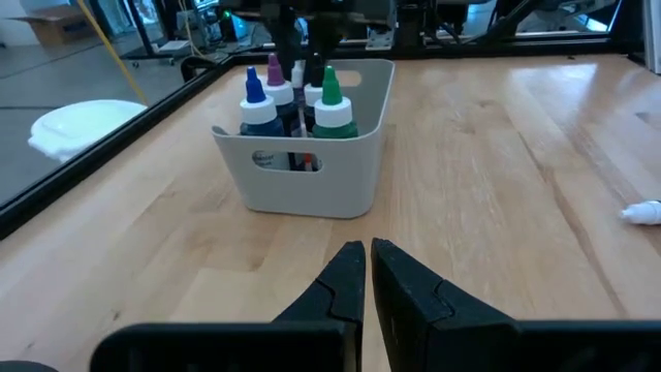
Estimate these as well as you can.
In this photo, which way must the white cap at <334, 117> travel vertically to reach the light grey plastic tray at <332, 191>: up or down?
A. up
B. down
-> B. down
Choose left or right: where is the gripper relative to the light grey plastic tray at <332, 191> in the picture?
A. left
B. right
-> B. right
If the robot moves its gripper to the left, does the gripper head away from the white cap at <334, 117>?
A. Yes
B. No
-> B. No
